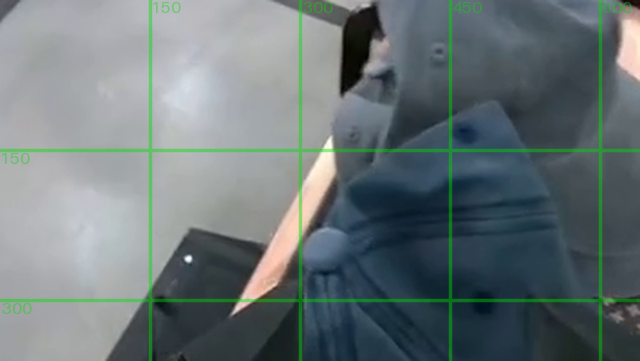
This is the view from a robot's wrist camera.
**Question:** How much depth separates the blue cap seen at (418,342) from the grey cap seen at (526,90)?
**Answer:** About 4.9 centimeters.

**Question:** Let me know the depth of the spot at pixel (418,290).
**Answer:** About 19.4 centimeters.

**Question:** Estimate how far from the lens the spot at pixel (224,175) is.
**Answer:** About 149.3 centimeters.

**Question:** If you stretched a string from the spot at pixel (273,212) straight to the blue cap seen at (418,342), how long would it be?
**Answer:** About 125.9 centimeters.

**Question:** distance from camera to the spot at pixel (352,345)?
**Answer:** About 17.0 centimeters.

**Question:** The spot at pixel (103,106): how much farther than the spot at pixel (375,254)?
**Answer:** About 141.6 centimeters.

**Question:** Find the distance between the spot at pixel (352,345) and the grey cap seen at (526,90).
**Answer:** About 13.2 centimeters.

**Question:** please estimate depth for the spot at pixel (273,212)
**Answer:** About 143.8 centimeters.

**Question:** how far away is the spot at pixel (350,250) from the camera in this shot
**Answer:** About 18.6 centimeters.

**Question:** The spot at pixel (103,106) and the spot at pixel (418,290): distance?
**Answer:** About 155.5 centimeters.

